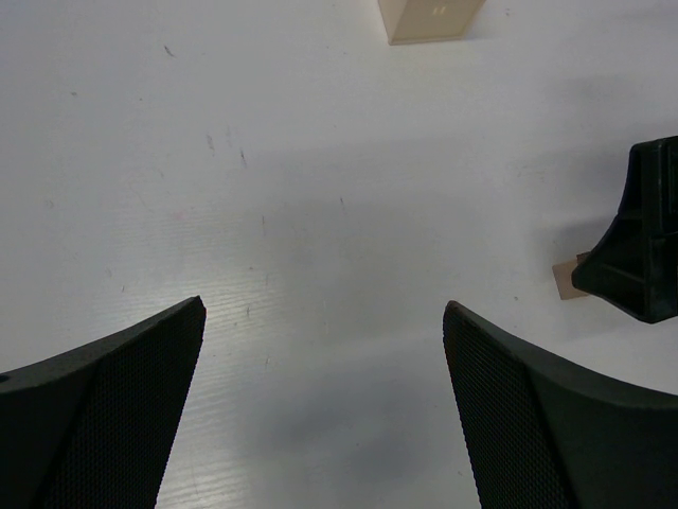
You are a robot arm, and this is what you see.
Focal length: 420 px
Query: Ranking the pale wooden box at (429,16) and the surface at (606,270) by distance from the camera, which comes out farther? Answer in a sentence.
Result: Between the pale wooden box at (429,16) and the surface at (606,270), the object deeper in the scene is the pale wooden box at (429,16).
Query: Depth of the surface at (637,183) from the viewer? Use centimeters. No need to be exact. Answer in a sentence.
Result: From where the picture was taken, the surface at (637,183) is about 22 cm away.
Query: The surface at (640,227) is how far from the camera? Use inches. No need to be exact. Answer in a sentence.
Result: From the viewpoint of this photo, the surface at (640,227) is 9 in away.
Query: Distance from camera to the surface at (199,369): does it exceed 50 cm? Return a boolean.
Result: false
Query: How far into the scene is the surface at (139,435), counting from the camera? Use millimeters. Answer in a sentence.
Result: Along the camera's viewing axis, the surface at (139,435) is 102 mm out.
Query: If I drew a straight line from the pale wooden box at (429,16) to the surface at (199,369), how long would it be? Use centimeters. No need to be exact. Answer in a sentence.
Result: The distance of the pale wooden box at (429,16) from the surface at (199,369) is about 34 cm.
